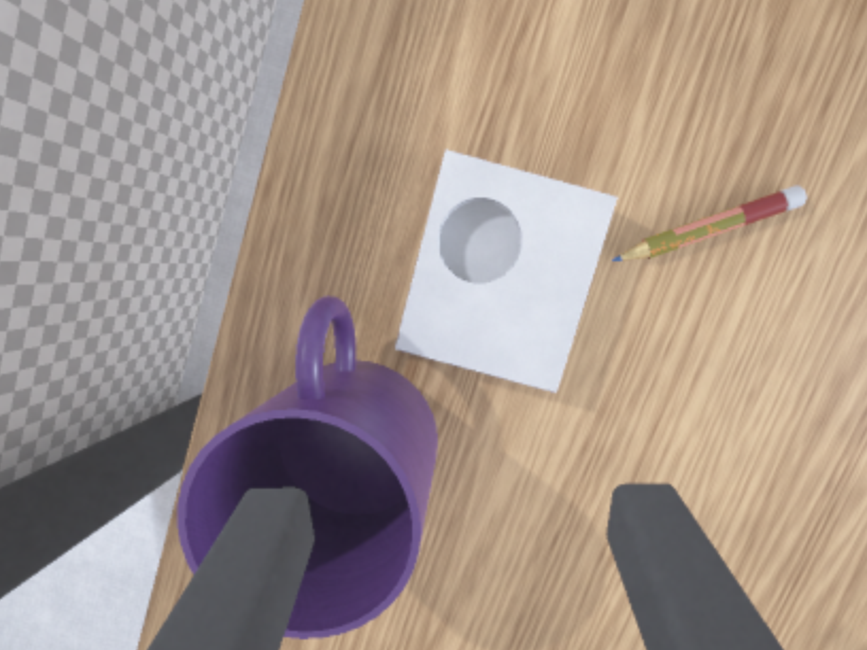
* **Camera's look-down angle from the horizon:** 83°
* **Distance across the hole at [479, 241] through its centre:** 39 millimetres
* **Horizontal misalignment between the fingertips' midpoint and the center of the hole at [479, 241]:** 48 millimetres
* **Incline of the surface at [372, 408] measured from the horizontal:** 90°
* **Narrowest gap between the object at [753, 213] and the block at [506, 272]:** 12 millimetres
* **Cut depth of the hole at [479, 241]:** 15 millimetres
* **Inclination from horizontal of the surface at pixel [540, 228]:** 0°
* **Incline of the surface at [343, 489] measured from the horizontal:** 0°
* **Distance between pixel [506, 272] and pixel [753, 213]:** 122 millimetres
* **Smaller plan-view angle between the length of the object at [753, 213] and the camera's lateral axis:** 20°
